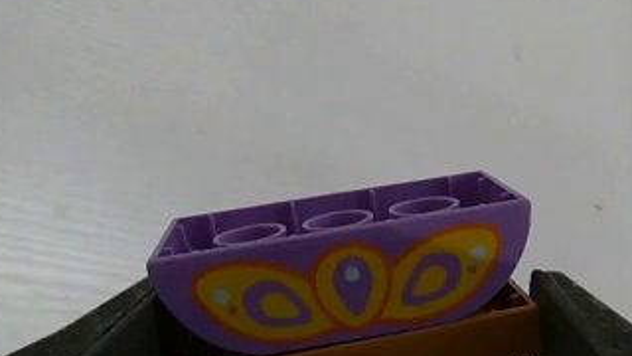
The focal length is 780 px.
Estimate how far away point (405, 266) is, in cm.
12.7
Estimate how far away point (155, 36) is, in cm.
35.6
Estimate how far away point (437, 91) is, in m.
0.510
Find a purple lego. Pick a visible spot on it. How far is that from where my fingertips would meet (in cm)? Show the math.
Where the fingertips would meet: at (356, 287), depth ~ 14.9 cm
Purple lego: at (388, 260), depth ~ 12.6 cm
Forward = object depth - fingertip depth = 12.6 - 14.9 = -2.3 cm
Right of the fingertips ~ 0.6 cm
Down from the fingertips ~ -0.7 cm
Straight-line distance = sqrt(forward**2 + right**2 + down**2) = sqrt((-2.3)**2 + 0.6**2 + (-0.7)**2) = 2.5 cm
